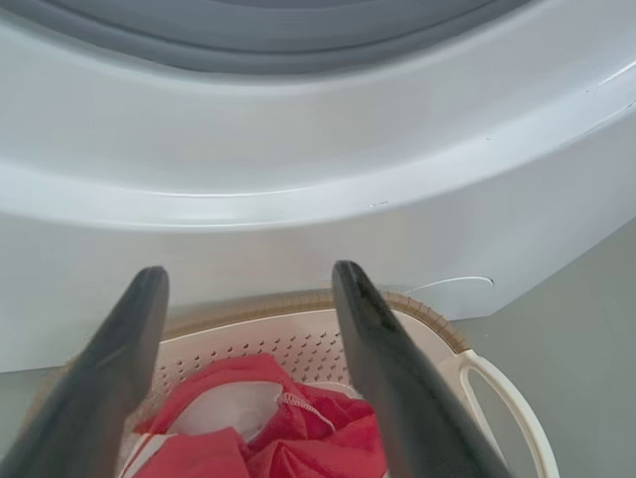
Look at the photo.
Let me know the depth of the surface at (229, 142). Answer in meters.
Roughly 0.182 meters.
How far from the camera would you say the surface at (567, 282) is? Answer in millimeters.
Roughly 529 millimeters.
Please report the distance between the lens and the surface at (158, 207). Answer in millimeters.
Roughly 197 millimeters.
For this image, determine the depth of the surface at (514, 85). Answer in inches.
Roughly 7.8 inches.
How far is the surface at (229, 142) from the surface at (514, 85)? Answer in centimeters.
Roughly 13.0 centimeters.
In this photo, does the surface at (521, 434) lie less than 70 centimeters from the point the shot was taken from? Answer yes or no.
Yes.
